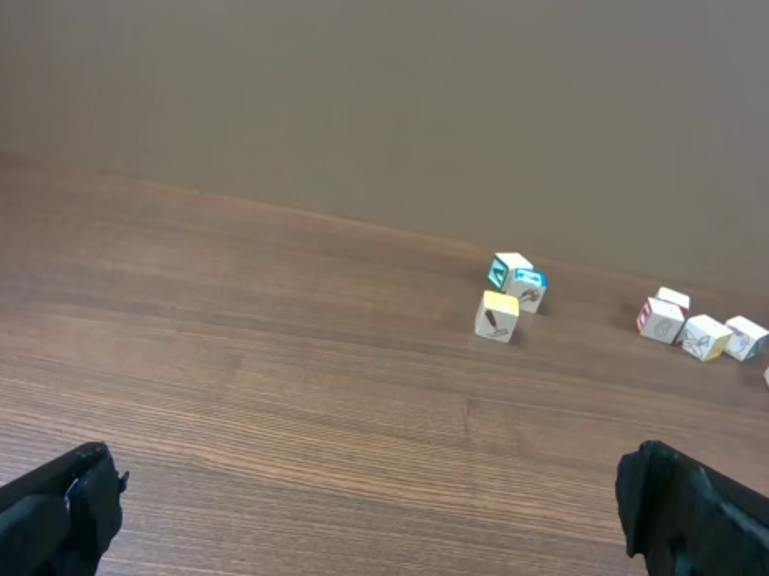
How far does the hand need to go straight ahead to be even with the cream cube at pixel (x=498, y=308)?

Approx. 32.7 centimetres.

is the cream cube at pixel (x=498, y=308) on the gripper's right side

Yes

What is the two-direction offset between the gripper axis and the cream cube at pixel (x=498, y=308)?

10.3 centimetres right, then 14.7 centimetres down.

